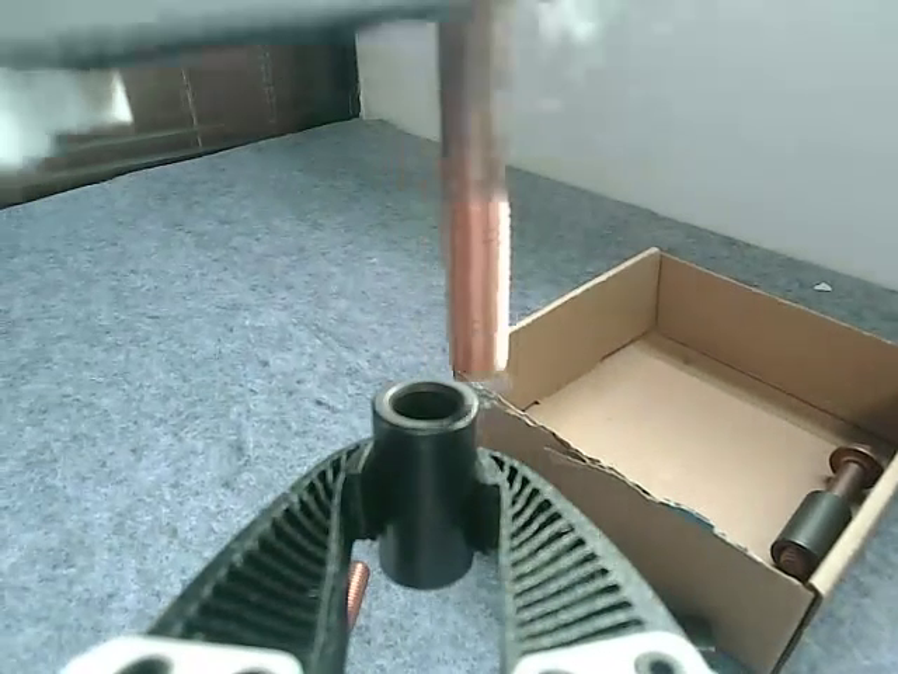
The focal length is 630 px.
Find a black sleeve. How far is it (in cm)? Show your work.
Position in the image: (424, 447)
Endpoints: (416, 587), (420, 381)
Size in the image = √((420 - 416)² + (587 - 381)²) = 206 px
Actual size ≈ 3.7 cm
Depth = focal length · actual size / size in the image = 630 · 3.7 / 206 = 11.3 cm
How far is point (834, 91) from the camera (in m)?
0.40
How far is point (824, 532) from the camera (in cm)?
23.6
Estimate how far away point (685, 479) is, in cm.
28.1
